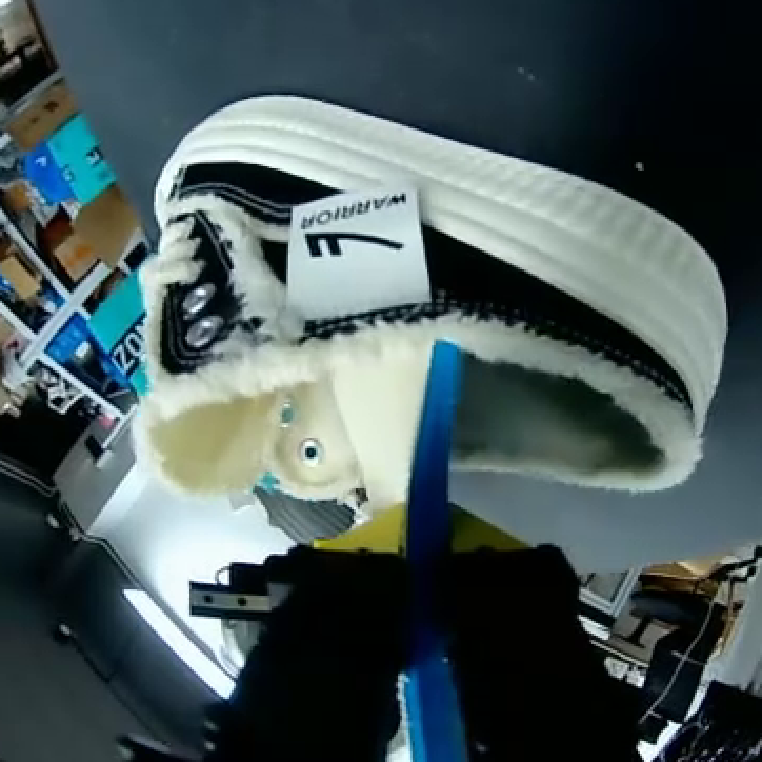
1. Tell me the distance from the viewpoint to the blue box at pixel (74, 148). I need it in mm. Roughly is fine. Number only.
959
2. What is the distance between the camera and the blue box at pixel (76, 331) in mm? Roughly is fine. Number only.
2628
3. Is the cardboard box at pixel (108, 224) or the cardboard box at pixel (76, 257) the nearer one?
cardboard box at pixel (108, 224)
